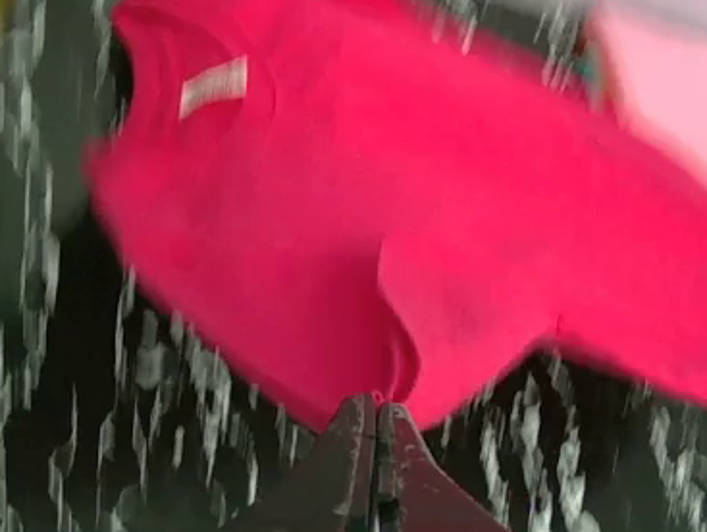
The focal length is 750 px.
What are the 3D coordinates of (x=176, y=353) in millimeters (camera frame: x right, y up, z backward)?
(-103, -51, -439)

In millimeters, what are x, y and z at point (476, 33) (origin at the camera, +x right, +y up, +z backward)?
(118, 220, -727)

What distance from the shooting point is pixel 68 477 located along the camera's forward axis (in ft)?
1.252

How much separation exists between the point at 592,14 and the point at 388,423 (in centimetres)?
77.7

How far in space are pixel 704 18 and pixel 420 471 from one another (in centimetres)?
92.4

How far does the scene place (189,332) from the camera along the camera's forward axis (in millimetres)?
449

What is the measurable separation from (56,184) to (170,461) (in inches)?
6.85

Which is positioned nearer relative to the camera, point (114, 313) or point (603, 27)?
point (114, 313)

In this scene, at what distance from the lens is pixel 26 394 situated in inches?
15.32

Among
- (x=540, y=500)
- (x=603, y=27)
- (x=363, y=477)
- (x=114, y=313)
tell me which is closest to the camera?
(x=363, y=477)

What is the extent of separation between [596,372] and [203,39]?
39.8 cm

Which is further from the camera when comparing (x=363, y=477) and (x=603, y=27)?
(x=603, y=27)

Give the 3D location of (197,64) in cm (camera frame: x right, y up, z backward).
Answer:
(-9.6, 12.3, -47.6)

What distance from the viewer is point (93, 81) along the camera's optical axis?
0.489 metres

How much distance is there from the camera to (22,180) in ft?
1.436

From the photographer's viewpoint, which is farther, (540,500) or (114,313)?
(540,500)

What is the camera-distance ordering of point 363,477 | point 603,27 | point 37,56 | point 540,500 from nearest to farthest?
1. point 363,477
2. point 37,56
3. point 540,500
4. point 603,27

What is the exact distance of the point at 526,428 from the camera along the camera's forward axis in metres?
0.552

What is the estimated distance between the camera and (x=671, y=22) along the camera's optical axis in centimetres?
87.1

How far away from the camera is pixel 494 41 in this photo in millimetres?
736

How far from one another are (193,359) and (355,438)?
0.340 metres

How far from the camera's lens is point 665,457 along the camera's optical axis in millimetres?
617

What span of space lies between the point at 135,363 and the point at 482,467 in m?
0.248
